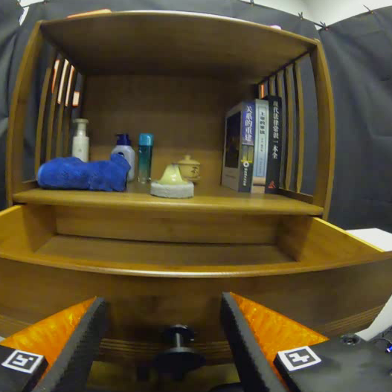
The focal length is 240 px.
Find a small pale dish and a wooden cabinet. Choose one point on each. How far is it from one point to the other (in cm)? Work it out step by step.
Small pale dish: at (172, 184), depth: about 40.5 cm
Wooden cabinet: at (166, 150), depth: about 69.3 cm
Gap in the image plane: about 13.6 cm
Depth gap = 69.3 - 40.5 = 28.8 cm
Total distance = sqrt(gap in the image plane^2 + depth gap^2) = sqrt(13.6^2 + 28.8^2) = 31.8 cm
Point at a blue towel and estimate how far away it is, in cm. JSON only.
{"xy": [84, 174], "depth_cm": 41.4}
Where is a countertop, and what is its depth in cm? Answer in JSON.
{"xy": [255, 203], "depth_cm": 38.8}
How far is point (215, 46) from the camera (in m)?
0.43
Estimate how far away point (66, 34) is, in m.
0.36
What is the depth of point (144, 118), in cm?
67.6
